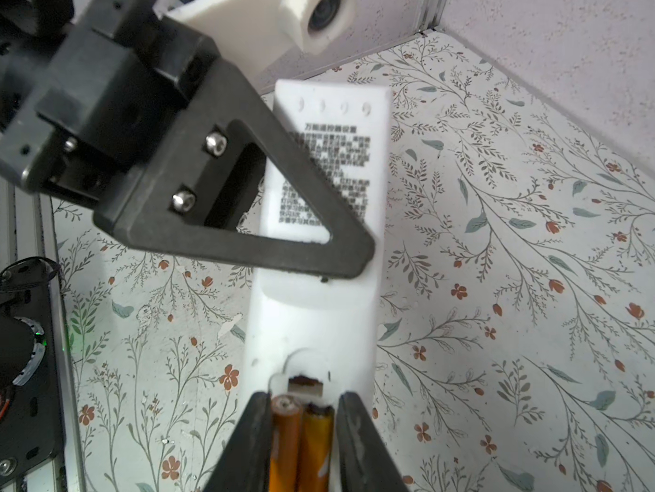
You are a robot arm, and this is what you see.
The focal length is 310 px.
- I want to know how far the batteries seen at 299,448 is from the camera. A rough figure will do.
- Roughly 10 cm.
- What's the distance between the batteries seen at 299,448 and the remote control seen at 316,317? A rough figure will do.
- About 4 cm.
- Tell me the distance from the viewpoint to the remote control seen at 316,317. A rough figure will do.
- 11 cm or so.
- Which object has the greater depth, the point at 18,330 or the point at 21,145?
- My answer is the point at 18,330.
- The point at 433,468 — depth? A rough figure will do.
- Approximately 28 cm.
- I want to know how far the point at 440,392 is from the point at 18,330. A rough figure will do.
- About 39 cm, straight-line.
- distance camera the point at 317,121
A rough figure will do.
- 12 cm or so.
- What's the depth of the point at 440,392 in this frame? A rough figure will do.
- Roughly 30 cm from the viewpoint.
